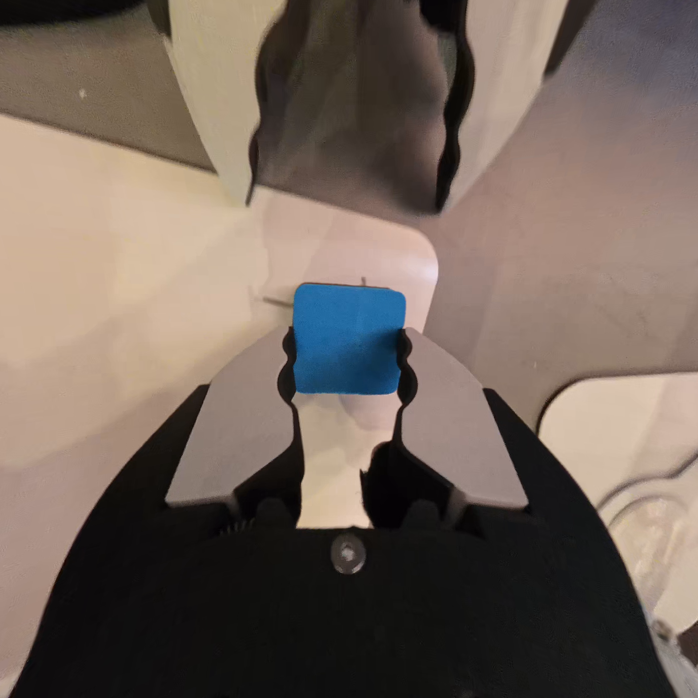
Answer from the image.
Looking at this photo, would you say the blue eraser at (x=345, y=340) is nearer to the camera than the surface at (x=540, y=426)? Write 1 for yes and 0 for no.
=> 1
